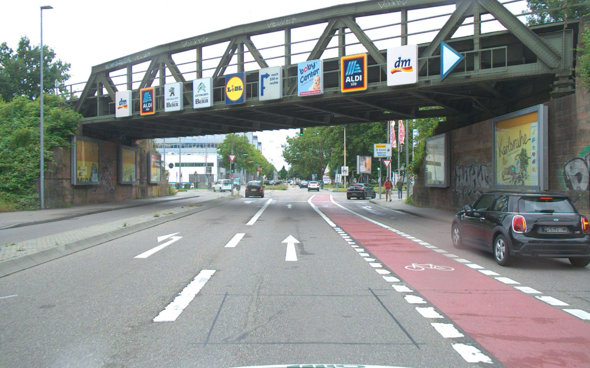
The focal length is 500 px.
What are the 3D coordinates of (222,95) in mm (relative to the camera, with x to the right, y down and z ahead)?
(-4202, -4432, 26906)

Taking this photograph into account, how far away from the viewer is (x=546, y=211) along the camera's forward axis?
8.96 metres

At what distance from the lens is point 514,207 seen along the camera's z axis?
1028 centimetres

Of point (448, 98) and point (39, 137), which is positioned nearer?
point (448, 98)

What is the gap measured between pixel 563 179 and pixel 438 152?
12202 mm

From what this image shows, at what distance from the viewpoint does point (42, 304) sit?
6.09 meters

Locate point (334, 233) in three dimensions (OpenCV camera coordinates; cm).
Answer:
(107, 156, 1537)

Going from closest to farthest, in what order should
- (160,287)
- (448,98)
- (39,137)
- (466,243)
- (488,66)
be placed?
(160,287), (466,243), (488,66), (448,98), (39,137)

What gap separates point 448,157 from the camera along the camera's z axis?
2672 centimetres

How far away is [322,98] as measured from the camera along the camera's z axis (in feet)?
72.7

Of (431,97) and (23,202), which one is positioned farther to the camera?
(23,202)

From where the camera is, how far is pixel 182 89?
2685cm

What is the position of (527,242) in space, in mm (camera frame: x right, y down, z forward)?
(4070, 1045, 8885)

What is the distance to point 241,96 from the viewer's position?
80.4ft

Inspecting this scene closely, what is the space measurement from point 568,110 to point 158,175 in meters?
40.2

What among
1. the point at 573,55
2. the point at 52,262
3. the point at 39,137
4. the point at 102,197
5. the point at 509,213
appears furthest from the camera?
the point at 102,197

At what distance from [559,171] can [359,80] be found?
8487mm

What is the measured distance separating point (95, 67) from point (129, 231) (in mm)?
20990

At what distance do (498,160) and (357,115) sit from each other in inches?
428

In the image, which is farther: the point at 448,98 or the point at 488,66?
the point at 448,98

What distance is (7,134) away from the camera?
29.9m

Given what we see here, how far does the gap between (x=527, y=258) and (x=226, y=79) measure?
19046 mm

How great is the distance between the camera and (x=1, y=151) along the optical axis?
27.2m
